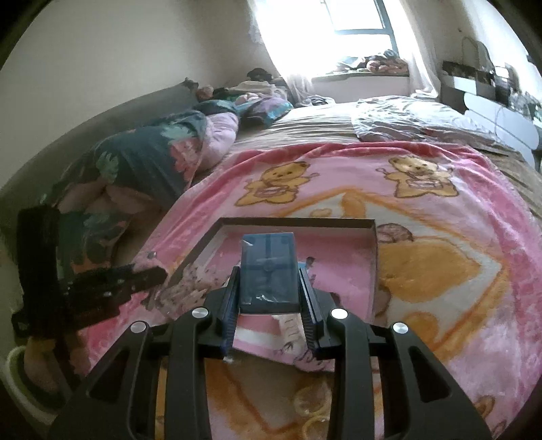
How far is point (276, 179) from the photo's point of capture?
1.839 feet

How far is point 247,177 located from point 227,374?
21.44 inches

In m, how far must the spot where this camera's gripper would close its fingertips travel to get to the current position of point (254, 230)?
0.27

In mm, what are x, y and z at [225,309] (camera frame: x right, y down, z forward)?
(-18, 37, 82)

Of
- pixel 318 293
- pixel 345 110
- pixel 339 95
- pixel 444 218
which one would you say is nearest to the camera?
pixel 318 293

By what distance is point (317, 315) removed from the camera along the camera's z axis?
78mm

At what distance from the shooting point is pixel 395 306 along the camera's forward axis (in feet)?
0.69

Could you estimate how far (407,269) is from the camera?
0.24 meters

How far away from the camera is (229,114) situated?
102.7cm

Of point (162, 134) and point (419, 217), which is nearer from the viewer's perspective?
point (419, 217)

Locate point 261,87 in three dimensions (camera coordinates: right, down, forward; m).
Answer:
(-0.083, -1.504, 1.969)

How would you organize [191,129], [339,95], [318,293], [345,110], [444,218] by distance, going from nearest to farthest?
[318,293], [444,218], [191,129], [345,110], [339,95]

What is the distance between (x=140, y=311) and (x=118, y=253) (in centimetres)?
32.3

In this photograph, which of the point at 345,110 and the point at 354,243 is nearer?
the point at 354,243

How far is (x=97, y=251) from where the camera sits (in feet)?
1.37

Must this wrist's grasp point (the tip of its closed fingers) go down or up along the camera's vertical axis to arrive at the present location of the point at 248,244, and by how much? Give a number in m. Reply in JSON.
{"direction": "up", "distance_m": 0.024}

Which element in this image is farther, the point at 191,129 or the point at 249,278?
the point at 191,129

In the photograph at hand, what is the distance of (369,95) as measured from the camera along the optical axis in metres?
2.03

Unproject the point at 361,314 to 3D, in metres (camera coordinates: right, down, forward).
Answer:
(0.113, 0.113, 0.217)

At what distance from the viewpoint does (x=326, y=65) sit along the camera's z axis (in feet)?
7.02

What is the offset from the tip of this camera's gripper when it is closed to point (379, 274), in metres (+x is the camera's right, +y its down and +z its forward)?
(0.155, 0.036, 0.127)

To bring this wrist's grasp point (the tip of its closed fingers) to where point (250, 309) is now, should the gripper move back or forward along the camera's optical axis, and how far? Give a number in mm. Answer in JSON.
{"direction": "back", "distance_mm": 32}

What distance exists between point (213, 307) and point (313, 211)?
351 mm

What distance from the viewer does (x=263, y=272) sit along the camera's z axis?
0.350 feet

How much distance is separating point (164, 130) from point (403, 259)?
0.71 metres

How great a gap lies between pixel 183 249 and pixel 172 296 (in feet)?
0.56

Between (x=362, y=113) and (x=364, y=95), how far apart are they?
5.411ft
